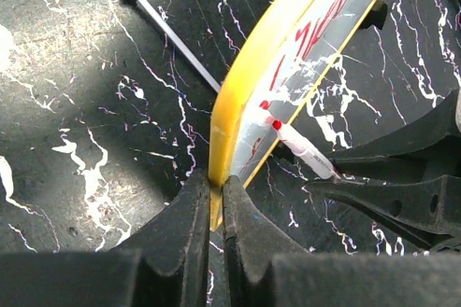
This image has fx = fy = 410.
Which is nearer the fingertip pads, the thin metal rod at pixel [145, 5] or the marker at pixel [318, 163]?
Answer: The marker.
